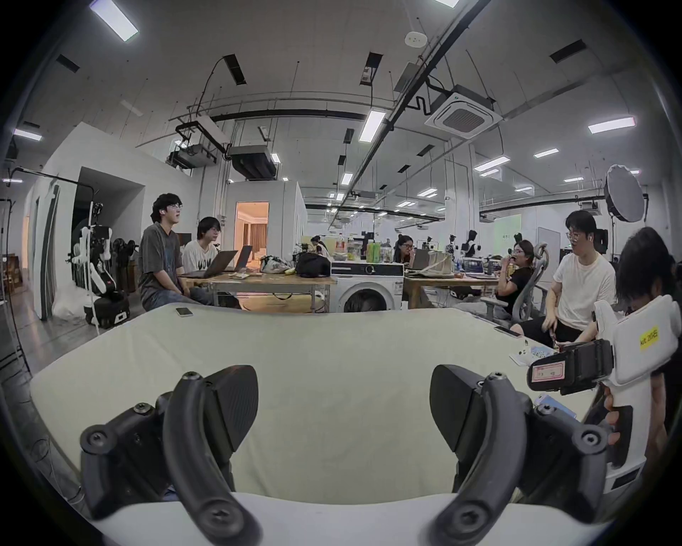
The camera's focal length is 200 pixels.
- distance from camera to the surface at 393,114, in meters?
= 3.16
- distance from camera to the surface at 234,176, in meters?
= 5.68
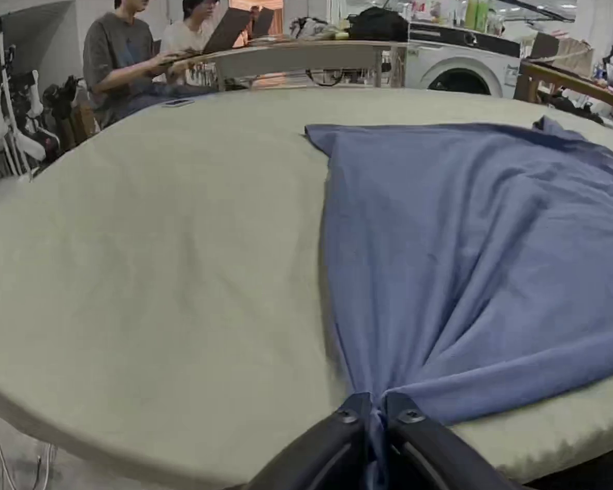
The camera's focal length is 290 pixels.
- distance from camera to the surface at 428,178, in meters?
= 0.30
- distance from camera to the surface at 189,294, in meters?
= 0.23
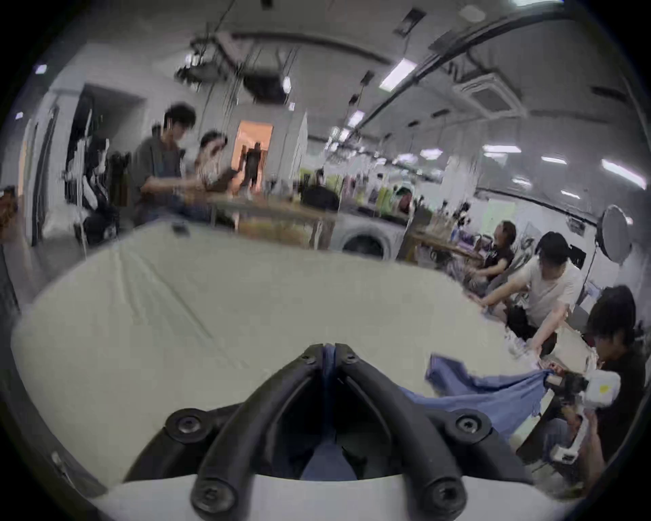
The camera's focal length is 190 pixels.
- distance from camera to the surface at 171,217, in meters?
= 1.07
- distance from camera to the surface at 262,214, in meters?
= 1.13
